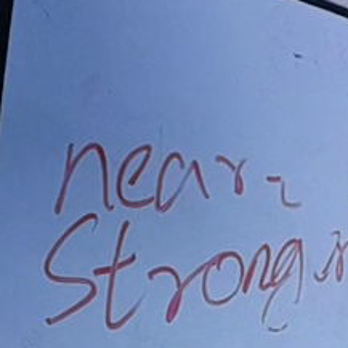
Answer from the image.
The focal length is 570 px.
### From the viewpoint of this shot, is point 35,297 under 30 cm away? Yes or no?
yes

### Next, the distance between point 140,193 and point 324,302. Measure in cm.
about 11.5 cm

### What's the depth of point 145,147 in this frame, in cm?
about 23.7 cm

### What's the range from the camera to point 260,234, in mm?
about 260 mm

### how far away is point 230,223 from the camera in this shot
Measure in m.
about 0.253 m

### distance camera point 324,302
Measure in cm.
about 27.5 cm

